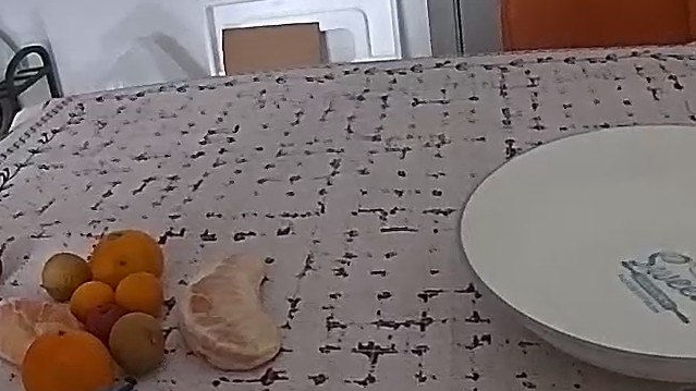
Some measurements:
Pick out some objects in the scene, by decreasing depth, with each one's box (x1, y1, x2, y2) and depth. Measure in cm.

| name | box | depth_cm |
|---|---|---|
| brown cardboard box | [222, 22, 326, 74] | 191.0 |
| orange fruit | [89, 230, 163, 286] | 40.1 |
| orange fruit | [113, 271, 166, 318] | 38.6 |
| orange fruit | [70, 280, 115, 323] | 38.3 |
| peeled citrus segment | [180, 254, 282, 371] | 35.9 |
| brown kiwi fruit | [107, 311, 166, 377] | 34.7 |

